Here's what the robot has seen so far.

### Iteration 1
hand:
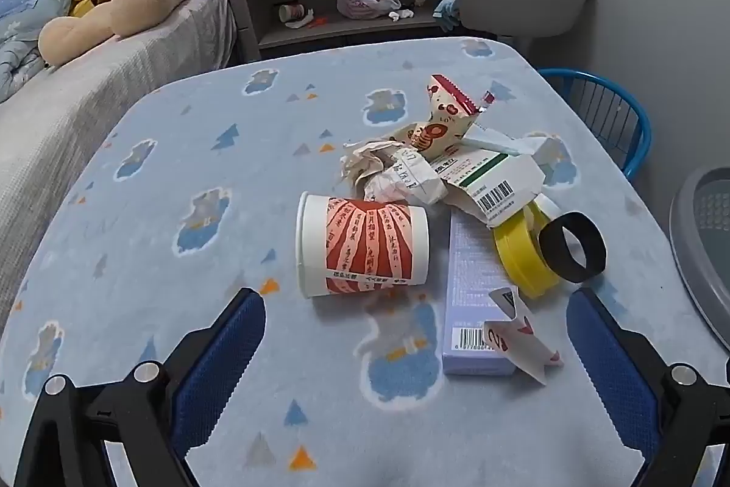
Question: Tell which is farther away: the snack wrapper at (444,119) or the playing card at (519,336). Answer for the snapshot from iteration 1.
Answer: snack wrapper

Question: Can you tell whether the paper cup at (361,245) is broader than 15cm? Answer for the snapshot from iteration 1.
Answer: No


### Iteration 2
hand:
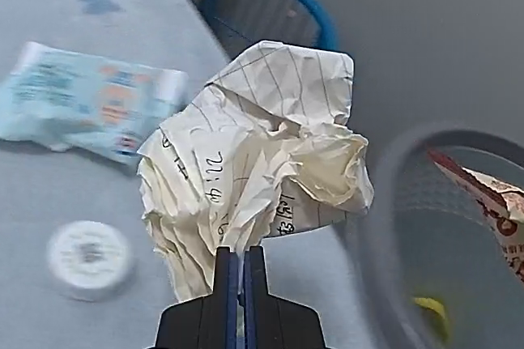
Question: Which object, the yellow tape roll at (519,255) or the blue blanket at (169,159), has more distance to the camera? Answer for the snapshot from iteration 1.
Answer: blue blanket

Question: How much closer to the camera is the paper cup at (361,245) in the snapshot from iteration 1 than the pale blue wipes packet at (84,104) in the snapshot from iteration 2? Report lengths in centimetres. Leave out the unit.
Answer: 4.8

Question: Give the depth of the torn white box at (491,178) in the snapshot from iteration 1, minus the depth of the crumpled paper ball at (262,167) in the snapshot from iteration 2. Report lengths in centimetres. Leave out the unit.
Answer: 7.2

